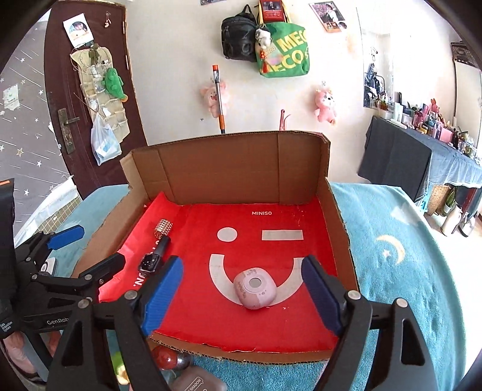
**For my lab report, what is the width of the pink case at (x=255, y=287)?**
For the pink case at (x=255, y=287), the width is 1.8 inches.

**Along the viewing direction, how far away is the box at (x=273, y=167)?**
The camera is separated from the box at (x=273, y=167) by 11.5 inches.

